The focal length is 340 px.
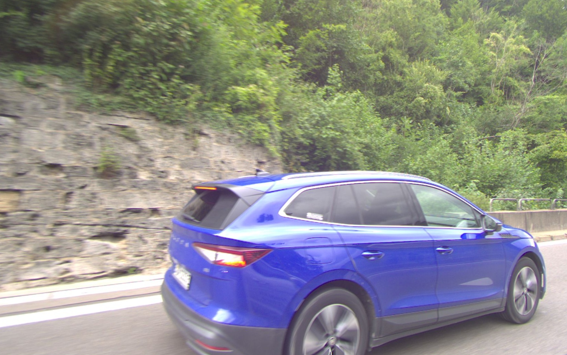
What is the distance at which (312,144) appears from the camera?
10202mm

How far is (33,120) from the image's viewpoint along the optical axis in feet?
18.1

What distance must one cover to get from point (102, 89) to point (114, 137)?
110 cm

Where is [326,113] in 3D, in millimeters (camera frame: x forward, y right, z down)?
(10087, 1288, -1832)

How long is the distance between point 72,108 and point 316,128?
628cm

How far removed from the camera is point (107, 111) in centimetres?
617

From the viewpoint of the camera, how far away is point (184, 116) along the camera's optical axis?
22.6 feet

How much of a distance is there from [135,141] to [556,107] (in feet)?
135

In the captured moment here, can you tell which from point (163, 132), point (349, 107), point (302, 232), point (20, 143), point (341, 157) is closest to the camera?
point (302, 232)

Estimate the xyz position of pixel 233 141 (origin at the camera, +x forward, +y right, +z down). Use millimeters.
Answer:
(7303, -1069, -743)

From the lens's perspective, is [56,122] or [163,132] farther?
[163,132]

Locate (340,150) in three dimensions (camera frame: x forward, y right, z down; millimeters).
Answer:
(10675, 1783, -818)

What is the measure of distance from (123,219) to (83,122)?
4.89m

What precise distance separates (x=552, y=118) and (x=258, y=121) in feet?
131

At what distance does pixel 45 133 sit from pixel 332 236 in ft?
17.5

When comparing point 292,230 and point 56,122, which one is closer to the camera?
point 292,230

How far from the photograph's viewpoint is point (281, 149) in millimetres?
9085

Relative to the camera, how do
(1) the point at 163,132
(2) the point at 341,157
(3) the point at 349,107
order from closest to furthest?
1. (1) the point at 163,132
2. (2) the point at 341,157
3. (3) the point at 349,107

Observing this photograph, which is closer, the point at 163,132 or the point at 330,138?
the point at 163,132

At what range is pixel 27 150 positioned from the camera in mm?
5294

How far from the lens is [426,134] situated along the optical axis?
23.3 meters

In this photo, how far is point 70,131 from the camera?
5731mm

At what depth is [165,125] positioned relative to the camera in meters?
6.65
